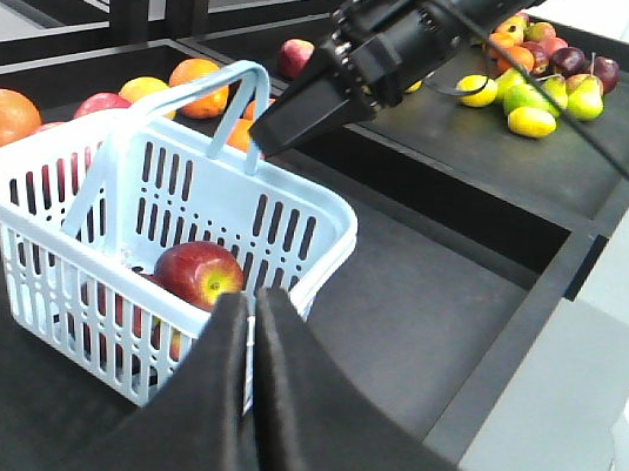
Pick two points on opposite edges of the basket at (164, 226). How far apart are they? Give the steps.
Actual span ~ 24.9 cm
Edge pixels: (11, 308), (277, 166)
Span in pixels = sqrt((277 - 11)**2 + (308 - 166)**2) = 302 px
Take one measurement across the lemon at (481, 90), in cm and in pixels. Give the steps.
Actual span ~ 7.6 cm
Edge pixels: (459, 90), (497, 90)
Span in pixels = 497 - 459 = 38 px
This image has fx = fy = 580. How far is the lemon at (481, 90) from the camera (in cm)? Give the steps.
Distance = focal length * actual span / span in pixels = 580 * 7.6 / 38 = 116.0 cm
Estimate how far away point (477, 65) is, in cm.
138.1
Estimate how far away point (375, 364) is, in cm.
53.5
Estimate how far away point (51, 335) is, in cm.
46.7
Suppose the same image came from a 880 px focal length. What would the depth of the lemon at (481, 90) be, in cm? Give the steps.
Distance = focal length * actual span / span in pixels = 880 * 7.6 / 38 = 176.0 cm
